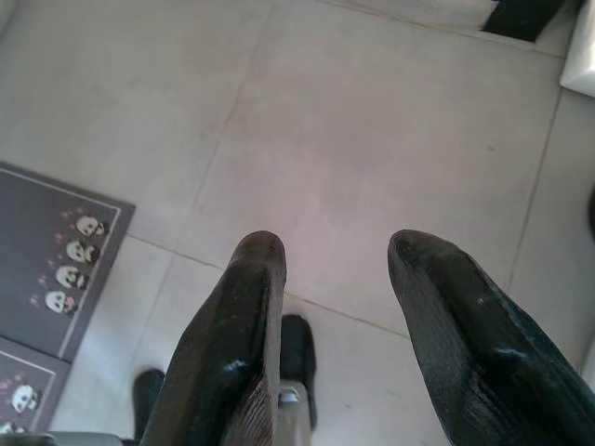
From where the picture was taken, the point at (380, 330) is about 63 cm away.
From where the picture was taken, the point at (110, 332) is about 68 cm away.
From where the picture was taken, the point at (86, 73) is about 84 cm away.
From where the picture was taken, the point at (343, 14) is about 75 cm away.
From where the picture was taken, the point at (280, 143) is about 71 cm away.
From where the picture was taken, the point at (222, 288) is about 7 cm away.
